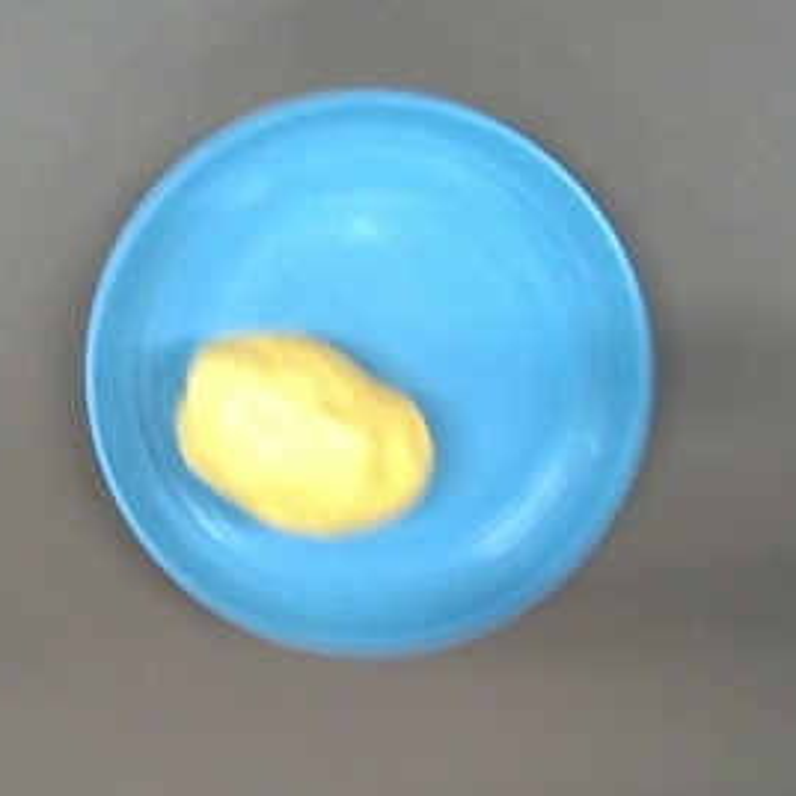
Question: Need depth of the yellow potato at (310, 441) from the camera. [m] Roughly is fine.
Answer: around 0.38 m

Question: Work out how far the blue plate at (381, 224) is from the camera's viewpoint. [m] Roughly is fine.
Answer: around 0.41 m

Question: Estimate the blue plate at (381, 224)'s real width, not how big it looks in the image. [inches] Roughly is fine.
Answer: around 8 in

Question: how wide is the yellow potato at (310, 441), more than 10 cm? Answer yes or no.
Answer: no

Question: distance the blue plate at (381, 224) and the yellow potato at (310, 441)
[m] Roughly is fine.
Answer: around 0.09 m

